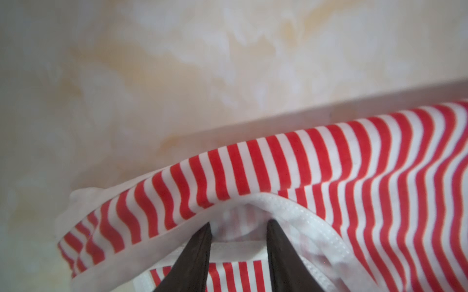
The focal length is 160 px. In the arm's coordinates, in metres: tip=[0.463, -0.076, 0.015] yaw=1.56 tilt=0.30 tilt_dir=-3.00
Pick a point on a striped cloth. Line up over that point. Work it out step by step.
Striped cloth: at (377, 173)
Going straight down, the gripper lands at: (235, 234)
Offset right in the picture ≈ 0.071 m
Offset up in the picture ≈ 0.038 m
Picture right, in the arm's axes = (cos(yaw), sin(yaw)) = (cos(1.56), sin(1.56)) = (0.011, 1.000)
Picture up, in the arm's axes = (-sin(yaw), cos(yaw)) = (-1.000, 0.011)
Move = offset right * picture right + offset up * picture up = 0.071 * (0.011, 1.000) + 0.038 * (-1.000, 0.011) = (-0.037, 0.071) m
Goal = tip + move = (0.463, -0.076) + (-0.037, 0.071) = (0.426, -0.005) m
Length of the move = sqrt((-0.037)^2 + 0.071^2) = 0.080 m
Lined up before moving (within 0.02 m)? 0.080 >= 0.02, so no
